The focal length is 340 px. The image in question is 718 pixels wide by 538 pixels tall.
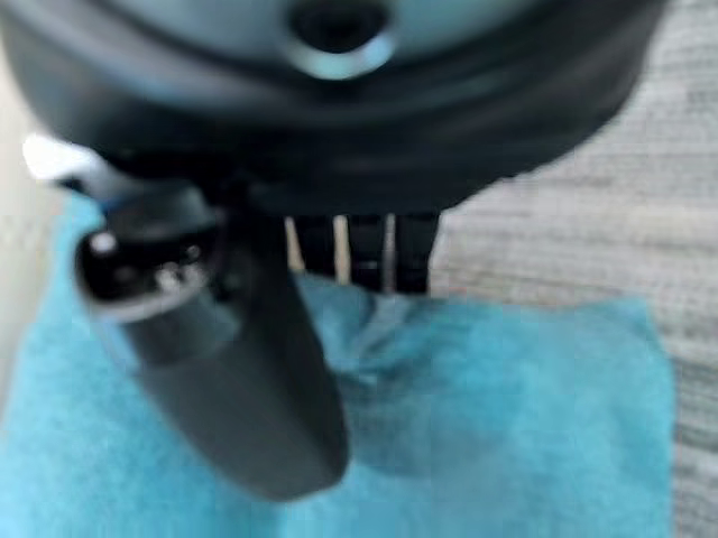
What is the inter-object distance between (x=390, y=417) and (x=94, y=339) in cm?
9.1

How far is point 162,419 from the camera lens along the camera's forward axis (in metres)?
0.077

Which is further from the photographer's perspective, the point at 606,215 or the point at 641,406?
the point at 606,215

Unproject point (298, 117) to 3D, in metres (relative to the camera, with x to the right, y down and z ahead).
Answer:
(-0.008, -0.022, 0.045)

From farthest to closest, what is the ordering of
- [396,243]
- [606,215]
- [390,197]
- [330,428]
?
1. [606,215]
2. [396,243]
3. [330,428]
4. [390,197]

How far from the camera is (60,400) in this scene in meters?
0.084

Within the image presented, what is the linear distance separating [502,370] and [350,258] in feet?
0.239

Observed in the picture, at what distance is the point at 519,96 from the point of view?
4.7 cm

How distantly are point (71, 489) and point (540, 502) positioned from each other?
130mm

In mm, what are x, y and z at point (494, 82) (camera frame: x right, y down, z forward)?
(18, -26, 45)

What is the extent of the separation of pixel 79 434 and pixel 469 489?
0.109 metres

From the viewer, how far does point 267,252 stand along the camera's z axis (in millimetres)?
67

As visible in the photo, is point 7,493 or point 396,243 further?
point 396,243

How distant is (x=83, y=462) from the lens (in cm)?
7.4

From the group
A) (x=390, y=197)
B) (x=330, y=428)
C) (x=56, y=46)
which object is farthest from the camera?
(x=330, y=428)

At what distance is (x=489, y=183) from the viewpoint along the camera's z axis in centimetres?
6.3

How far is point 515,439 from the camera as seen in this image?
118mm

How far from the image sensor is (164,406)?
63 millimetres

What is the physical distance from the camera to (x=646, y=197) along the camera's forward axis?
267 mm

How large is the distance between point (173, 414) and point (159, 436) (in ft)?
0.072

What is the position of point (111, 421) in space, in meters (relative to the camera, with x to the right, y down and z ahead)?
(-0.059, 0.034, 0.081)

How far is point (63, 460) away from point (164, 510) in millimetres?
25

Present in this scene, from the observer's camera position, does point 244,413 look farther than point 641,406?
No
